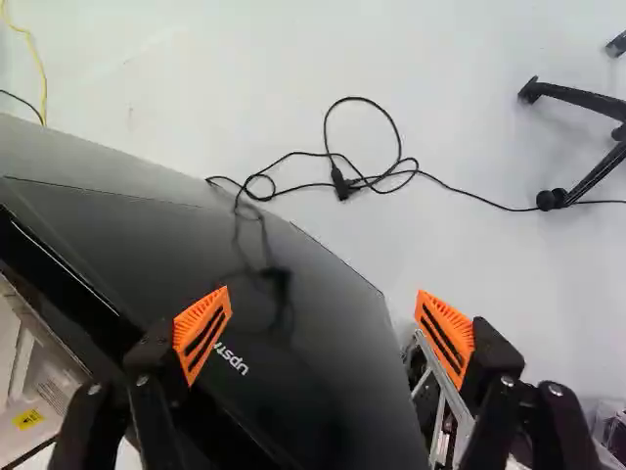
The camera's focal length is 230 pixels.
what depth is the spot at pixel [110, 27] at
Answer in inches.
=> 42.6
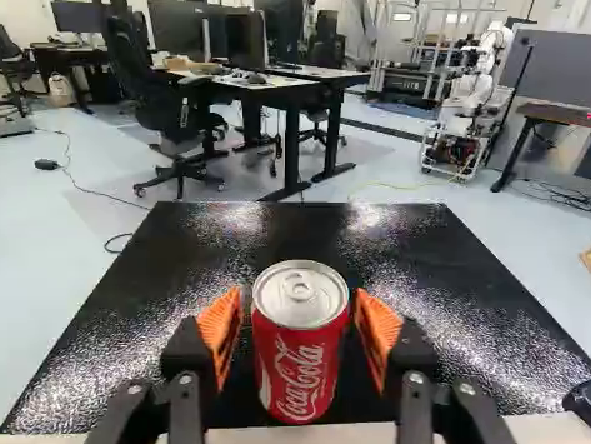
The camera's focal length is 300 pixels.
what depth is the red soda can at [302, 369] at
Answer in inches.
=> 6.2
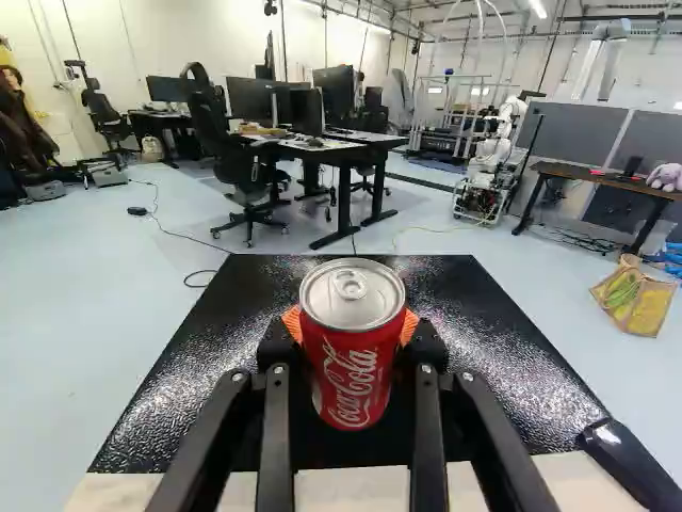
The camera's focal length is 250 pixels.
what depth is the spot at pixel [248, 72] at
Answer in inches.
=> 193.5
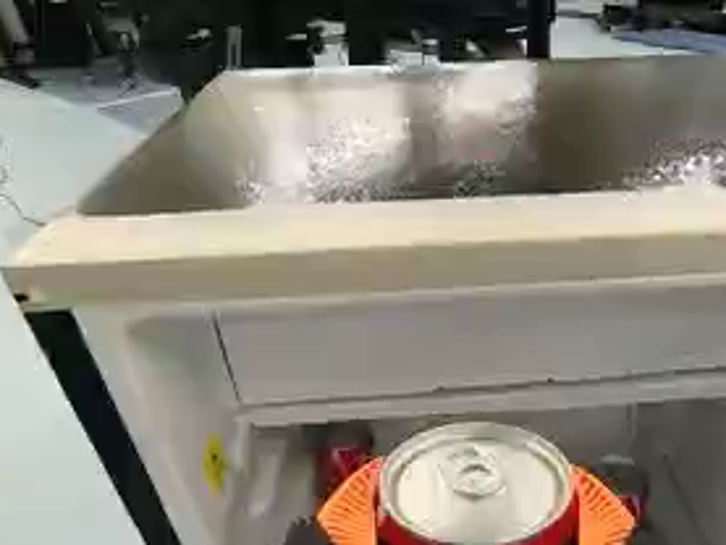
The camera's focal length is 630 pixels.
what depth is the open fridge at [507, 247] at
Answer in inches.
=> 10.4
